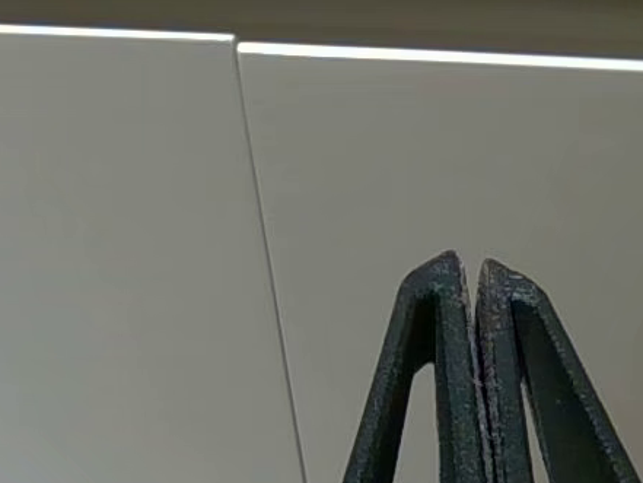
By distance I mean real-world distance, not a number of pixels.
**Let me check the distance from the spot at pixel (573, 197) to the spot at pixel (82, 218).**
About 18.0cm.

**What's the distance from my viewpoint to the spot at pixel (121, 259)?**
About 37.3cm.

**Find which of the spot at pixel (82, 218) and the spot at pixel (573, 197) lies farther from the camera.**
The spot at pixel (82, 218).

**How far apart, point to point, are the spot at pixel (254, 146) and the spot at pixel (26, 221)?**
About 10.2cm.

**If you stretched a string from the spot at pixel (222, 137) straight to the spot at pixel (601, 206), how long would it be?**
About 12.9cm.

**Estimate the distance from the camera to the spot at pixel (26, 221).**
About 37.0cm.

